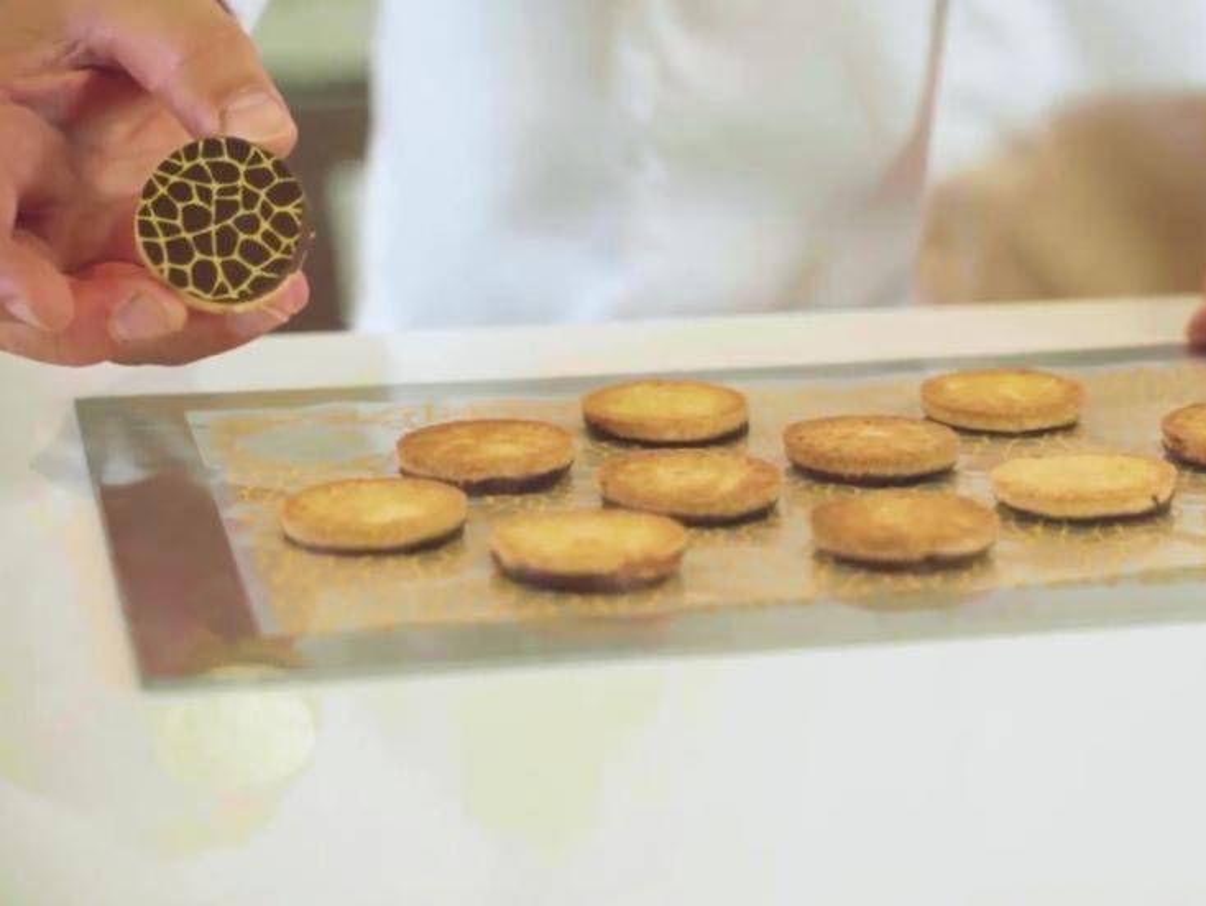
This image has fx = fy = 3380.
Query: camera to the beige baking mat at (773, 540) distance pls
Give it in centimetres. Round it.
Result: Close to 87 centimetres.
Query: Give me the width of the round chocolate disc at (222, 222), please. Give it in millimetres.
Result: Roughly 48 millimetres.
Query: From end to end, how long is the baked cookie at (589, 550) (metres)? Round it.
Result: Best guess, 0.05 metres.
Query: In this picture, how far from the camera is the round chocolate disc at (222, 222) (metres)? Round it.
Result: Roughly 0.94 metres.
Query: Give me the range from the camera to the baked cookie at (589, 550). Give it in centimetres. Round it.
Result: 84 centimetres, roughly.
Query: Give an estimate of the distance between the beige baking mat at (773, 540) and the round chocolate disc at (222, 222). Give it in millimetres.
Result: Straight line: 187 millimetres.
